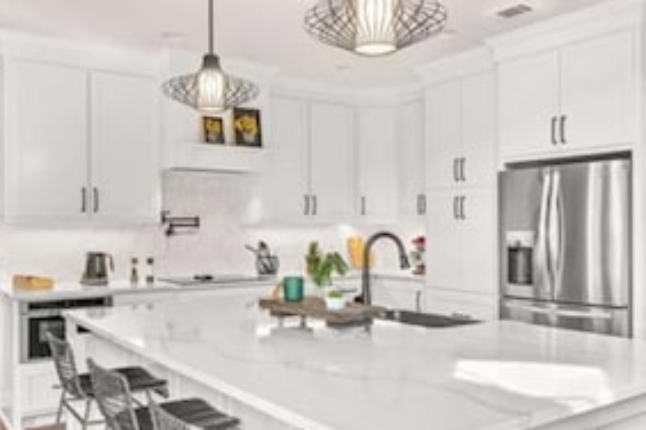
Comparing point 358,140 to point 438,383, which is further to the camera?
point 358,140

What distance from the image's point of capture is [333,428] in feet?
4.33

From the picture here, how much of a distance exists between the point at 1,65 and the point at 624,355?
406 centimetres

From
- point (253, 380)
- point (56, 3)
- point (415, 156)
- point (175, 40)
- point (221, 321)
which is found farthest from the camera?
point (415, 156)

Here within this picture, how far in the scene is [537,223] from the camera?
4160 mm

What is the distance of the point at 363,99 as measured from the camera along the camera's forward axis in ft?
19.4

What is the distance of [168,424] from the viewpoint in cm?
172

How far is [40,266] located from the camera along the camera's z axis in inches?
187

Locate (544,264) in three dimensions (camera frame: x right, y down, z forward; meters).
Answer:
(1.35, 0.31, 4.11)

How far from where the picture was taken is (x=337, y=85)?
19.0 feet

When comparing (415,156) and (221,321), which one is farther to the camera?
(415,156)

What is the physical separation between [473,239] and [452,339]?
8.10ft

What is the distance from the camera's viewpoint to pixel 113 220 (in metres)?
4.80

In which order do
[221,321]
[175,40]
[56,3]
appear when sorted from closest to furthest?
[221,321]
[56,3]
[175,40]

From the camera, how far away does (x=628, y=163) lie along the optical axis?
3730 millimetres

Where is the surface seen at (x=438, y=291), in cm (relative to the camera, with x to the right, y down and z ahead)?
(87, 58, 500)

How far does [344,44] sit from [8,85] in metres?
3.03

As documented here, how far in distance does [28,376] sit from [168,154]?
1.78m

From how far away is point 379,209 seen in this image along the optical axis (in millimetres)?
5869

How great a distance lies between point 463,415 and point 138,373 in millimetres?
1590

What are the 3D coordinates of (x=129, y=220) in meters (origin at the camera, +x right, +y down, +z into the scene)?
(-1.39, 0.05, 4.81)

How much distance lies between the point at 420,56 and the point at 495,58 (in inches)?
24.8

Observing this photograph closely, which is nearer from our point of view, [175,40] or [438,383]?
[438,383]
